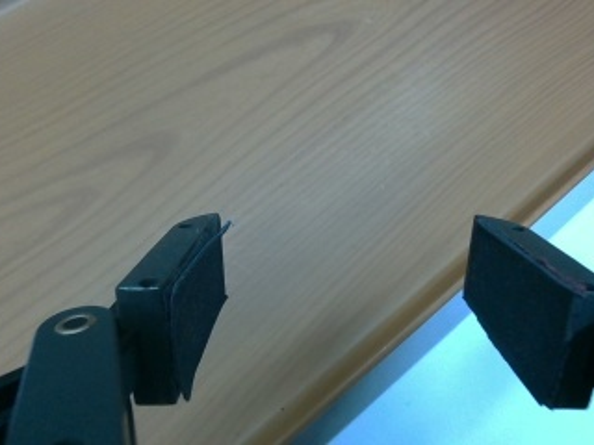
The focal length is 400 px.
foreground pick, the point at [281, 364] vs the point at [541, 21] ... The point at [281, 364].
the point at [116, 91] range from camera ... 189 mm.
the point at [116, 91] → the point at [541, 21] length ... 202 mm.
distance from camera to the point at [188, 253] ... 82 mm.
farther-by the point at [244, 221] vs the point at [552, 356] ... 86 mm.
